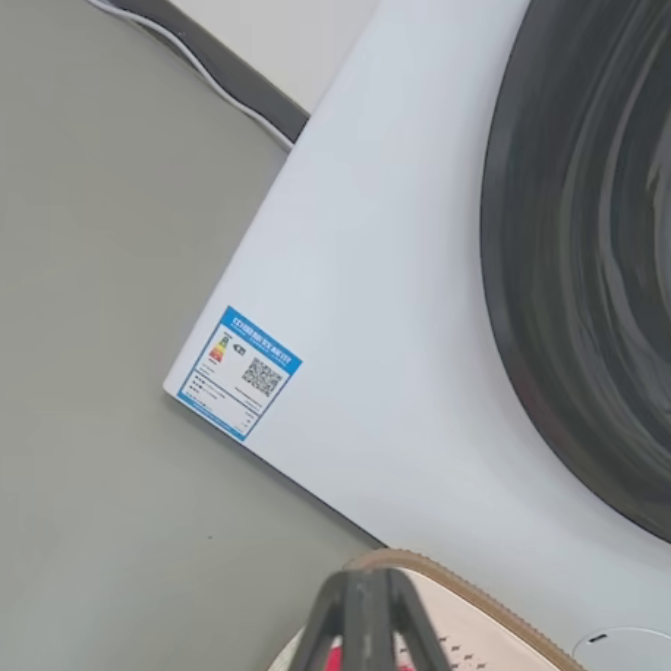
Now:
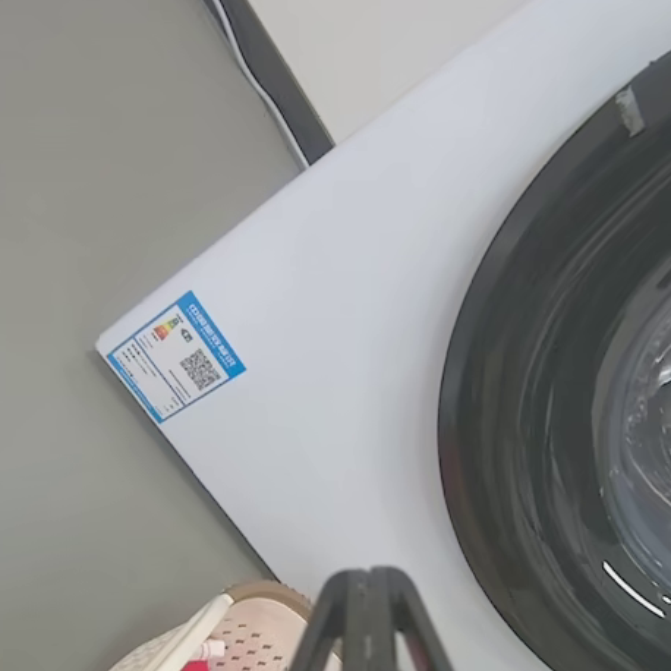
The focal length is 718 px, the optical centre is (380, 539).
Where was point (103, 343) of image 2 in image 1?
[170, 384]
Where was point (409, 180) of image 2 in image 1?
[394, 120]
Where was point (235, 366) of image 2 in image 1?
[291, 363]
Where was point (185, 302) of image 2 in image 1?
[228, 318]
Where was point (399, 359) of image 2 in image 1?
[441, 300]
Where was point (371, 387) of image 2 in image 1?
[424, 337]
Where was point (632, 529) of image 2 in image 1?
out of view
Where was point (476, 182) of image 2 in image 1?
[459, 95]
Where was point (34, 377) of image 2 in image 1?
[120, 434]
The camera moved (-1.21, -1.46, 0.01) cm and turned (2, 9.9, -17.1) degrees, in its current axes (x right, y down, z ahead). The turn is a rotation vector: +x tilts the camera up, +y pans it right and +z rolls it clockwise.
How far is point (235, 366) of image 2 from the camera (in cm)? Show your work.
In image 1: (291, 363)
Lens distortion: small
With the camera's turn undone = (291, 363) rotated by (-2, -9.9, 17.1) degrees = (218, 347)
Disparity in y = 347 - 366 = -19 px
Pixels from centre = 347 - 539 = -192 px
Depth = (focal length * move down - pixels from centre * move ahead) / disparity = (718 * (-1.46) - (-192) * 0.01) / (-19) = (-1048.28 - (-1.92)) / (-19) = -1046.36 / (-19) = 55.1 cm
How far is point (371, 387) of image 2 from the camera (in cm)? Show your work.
In image 1: (424, 337)
Lens distortion: small
With the camera's turn undone = (424, 337) rotated by (-2, -9.9, 17.1) degrees = (355, 367)
Disparity in y = 367 - 387 = -20 px
Pixels from centre = 367 - 539 = -172 px
Depth = (focal length * move down - pixels from centre * move ahead) / disparity = (718 * (-1.46) - (-172) * 0.01) / (-20) = (-1048.28 - (-1.72)) / (-20) = -1046.56 / (-20) = 52.3 cm
